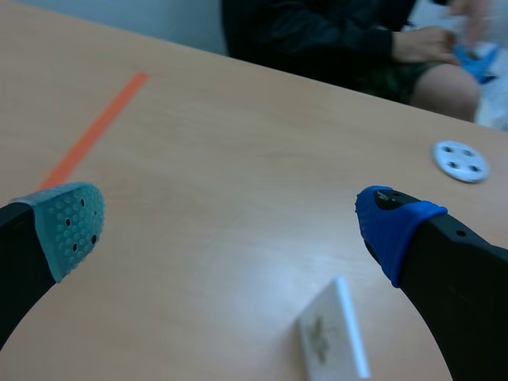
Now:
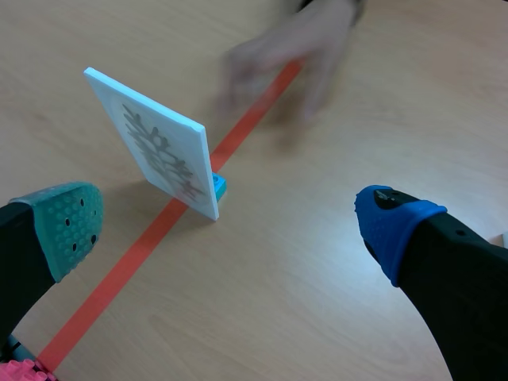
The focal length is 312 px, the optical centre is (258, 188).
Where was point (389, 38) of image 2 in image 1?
[176, 117]
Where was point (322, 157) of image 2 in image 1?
[94, 273]
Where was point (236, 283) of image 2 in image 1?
out of view
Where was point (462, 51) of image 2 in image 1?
[248, 121]
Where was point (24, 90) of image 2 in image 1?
out of view
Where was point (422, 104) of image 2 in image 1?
[211, 183]
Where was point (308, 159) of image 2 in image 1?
[75, 280]
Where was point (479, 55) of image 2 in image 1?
[264, 123]
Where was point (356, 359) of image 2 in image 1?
out of view
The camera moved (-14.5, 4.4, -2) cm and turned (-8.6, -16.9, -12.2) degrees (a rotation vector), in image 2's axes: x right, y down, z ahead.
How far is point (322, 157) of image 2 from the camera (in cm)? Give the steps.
Match in image 1: (94, 273)
Lens distortion: small
Corrected for the turn = (94, 273) rotated by (8.6, 16.9, 12.2) degrees = (193, 196)
Disparity in x = 193 − 322 = -129 px
Pixels from centre = 193 − 258 = -65 px
Depth = (focal length × move right − pixels from centre × move ahead) ÷ disparity = (312 × (-14.5) − (-65) × (-2)) ÷ (-129) = (-4524 − 130) ÷ (-129) = -4654 ÷ (-129) = 36.1 cm
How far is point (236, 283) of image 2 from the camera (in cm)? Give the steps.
Match in image 1: out of view, so can't triangulate
Estimated depth ≈ 29.4 cm
